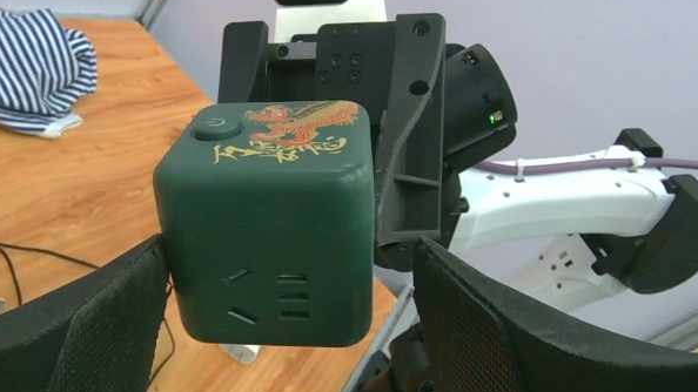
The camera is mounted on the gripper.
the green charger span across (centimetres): 5.3
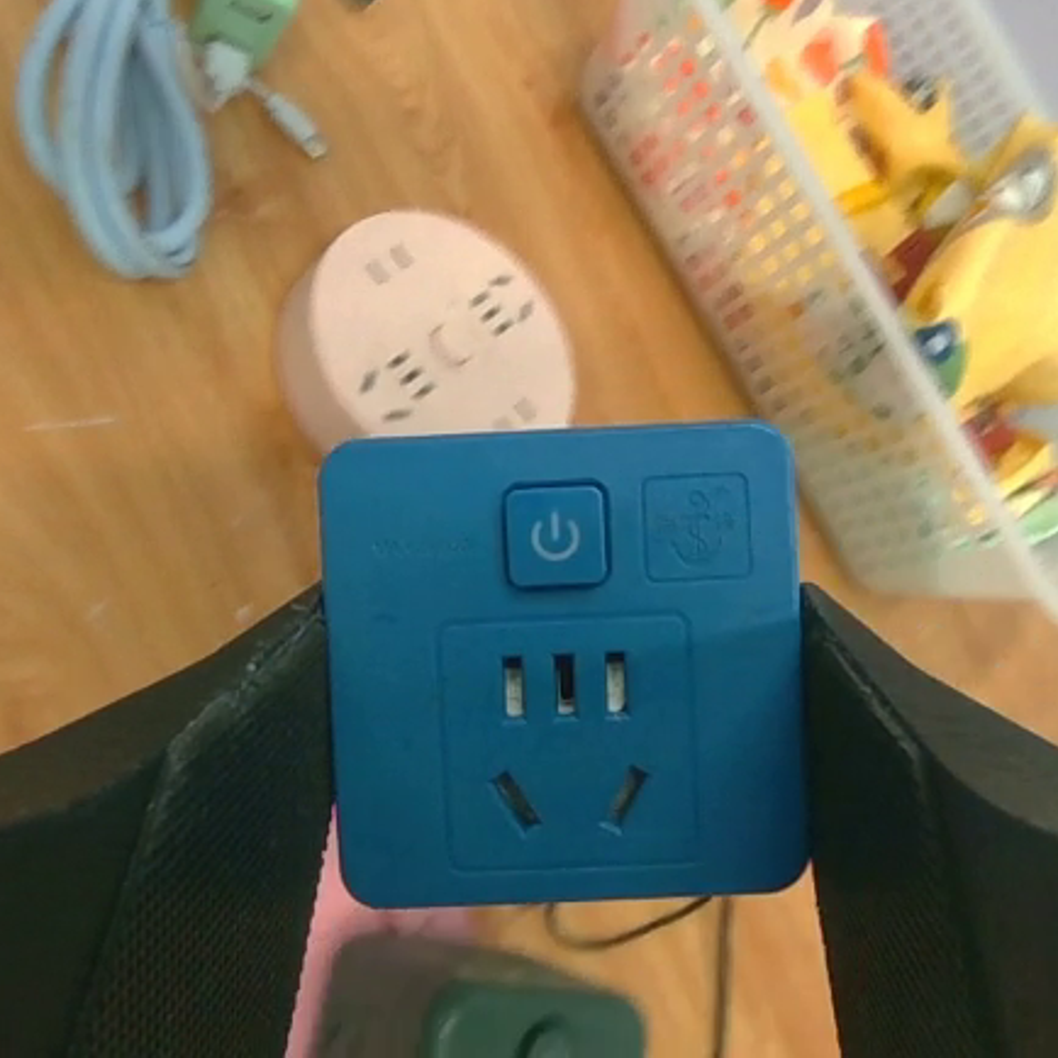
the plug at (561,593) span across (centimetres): 5.6
